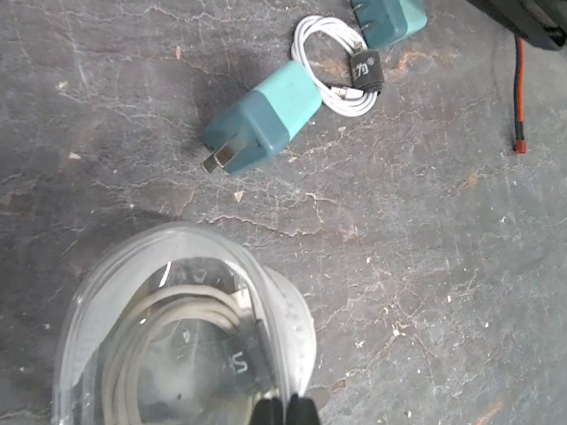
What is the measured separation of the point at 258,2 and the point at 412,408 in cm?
25.4

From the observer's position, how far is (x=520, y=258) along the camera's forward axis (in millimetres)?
376

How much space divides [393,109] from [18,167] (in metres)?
0.237

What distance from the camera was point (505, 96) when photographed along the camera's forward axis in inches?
15.87

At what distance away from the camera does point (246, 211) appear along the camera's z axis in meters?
0.208

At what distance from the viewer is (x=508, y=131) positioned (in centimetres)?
39.7

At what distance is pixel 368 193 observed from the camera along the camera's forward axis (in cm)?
26.5

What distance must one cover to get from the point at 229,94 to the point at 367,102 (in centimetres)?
9.4

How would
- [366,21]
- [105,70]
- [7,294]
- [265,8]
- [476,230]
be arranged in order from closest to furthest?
[7,294] → [105,70] → [265,8] → [366,21] → [476,230]

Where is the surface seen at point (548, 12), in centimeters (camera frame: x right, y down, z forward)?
(11.9, -8.5, 17.8)

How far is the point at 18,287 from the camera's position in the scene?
14.7cm

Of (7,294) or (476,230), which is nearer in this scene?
(7,294)

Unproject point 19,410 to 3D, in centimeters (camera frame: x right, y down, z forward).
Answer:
(-9.3, 6.5, 14.3)

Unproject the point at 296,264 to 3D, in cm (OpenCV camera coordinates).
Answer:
(0.7, 2.6, 22.3)

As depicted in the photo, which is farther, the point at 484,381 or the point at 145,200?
the point at 484,381

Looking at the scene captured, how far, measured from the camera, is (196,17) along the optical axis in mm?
204

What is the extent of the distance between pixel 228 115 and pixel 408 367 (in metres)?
0.194

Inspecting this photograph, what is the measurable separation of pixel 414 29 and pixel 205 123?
0.563 feet

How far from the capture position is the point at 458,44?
36.2cm

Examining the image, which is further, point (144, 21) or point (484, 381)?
point (484, 381)

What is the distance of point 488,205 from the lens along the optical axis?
35.6cm

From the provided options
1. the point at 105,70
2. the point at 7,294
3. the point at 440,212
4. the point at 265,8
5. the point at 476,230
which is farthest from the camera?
the point at 476,230

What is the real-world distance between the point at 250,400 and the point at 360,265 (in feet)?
0.479
